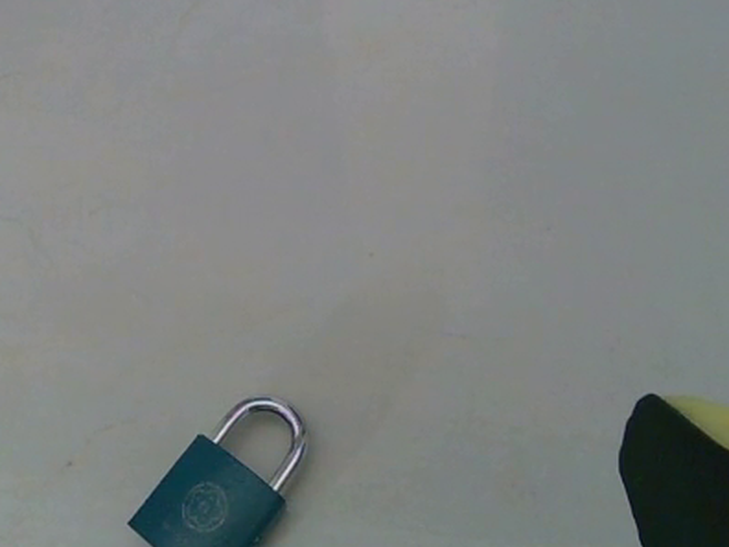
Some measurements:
Prompt: Tell me the sideways offset of the padlock near (208, 514) relative to the end effector. (Unit: m) Return JSON. Count right as positive.
Response: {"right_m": -0.012}

Prompt: from the fingertips, is the silver shackle near (266, 404) under 0.12 m away
Return JSON.
Response: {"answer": true}

Prompt: Would moving the gripper 0.01 m in its pointing direction leave it still before the padlock near (208, 514)? Return JSON.
Response: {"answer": true}

Prompt: To aim straight at the padlock near (208, 514), how far up or down in the gripper frame should the gripper travel? (Unit: m) Return JSON. Positive means up.
Response: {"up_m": -0.058}

